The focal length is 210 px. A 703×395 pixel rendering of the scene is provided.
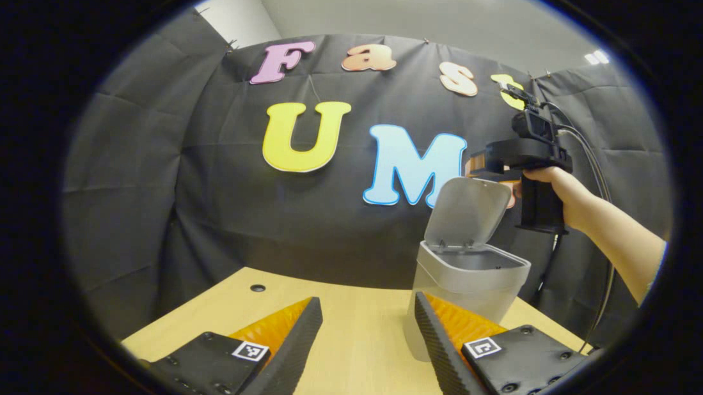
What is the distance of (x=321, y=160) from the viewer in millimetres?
759

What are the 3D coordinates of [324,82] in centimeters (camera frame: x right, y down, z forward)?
(-12.7, -57.7, 76.7)

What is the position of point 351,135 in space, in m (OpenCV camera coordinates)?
(-0.002, -0.273, 0.754)

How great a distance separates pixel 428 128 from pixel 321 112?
1.425 feet

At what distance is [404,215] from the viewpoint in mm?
741

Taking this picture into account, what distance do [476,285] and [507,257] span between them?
0.163m

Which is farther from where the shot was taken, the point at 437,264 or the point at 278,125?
the point at 278,125

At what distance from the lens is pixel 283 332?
0.088 metres

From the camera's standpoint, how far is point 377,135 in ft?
2.405

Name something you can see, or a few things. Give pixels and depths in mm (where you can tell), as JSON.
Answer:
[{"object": "cable", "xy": [596, 165]}, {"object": "grey desktop bin", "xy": [468, 286], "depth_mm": 281}, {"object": "wooden table", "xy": [352, 330], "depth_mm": 473}]

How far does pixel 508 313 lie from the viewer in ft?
1.549

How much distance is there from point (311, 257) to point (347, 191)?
332 mm

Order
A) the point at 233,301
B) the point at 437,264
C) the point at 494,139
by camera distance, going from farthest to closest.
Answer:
the point at 494,139 > the point at 233,301 > the point at 437,264

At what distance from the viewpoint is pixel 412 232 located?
741 millimetres

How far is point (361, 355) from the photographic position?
35.9 centimetres

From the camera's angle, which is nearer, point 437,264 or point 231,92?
point 437,264

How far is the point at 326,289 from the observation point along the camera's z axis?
2.387 feet

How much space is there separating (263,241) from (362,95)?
2.635 feet
